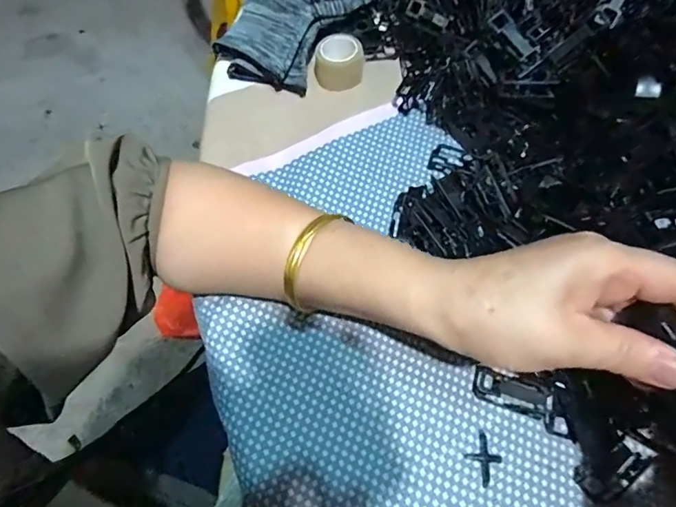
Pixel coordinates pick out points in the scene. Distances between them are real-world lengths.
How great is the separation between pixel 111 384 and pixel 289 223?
3.164 feet

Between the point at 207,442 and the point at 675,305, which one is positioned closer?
the point at 675,305

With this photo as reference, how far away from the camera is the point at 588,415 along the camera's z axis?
285 mm

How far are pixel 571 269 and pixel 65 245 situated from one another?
0.23m

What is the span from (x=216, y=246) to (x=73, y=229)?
7.3 centimetres

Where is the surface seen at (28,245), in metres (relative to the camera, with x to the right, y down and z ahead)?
(-0.149, -0.004, 0.225)

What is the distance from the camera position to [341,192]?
0.35m

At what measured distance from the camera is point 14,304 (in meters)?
0.21

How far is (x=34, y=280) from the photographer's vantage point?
22.1cm

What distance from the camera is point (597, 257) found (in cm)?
20.2

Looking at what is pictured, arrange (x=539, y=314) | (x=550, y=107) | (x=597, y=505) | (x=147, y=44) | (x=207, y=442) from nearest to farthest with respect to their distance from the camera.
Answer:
(x=539, y=314)
(x=597, y=505)
(x=550, y=107)
(x=207, y=442)
(x=147, y=44)

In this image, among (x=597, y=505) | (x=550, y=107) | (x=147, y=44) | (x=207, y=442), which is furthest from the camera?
(x=147, y=44)

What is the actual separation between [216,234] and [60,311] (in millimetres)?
85

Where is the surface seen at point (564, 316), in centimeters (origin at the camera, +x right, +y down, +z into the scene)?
(9.1, 2.5, 20.1)

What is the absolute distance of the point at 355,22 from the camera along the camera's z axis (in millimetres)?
397

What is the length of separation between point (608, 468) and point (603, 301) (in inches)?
4.91

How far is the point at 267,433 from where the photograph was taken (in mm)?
270

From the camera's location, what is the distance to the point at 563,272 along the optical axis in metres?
0.20

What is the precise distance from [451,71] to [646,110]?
0.432 feet

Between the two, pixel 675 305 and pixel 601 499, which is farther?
pixel 601 499

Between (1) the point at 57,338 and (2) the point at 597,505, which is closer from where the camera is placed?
(1) the point at 57,338

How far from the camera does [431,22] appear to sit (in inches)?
15.20

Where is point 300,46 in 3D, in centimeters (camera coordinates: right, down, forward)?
(-3.0, -16.4, 38.2)
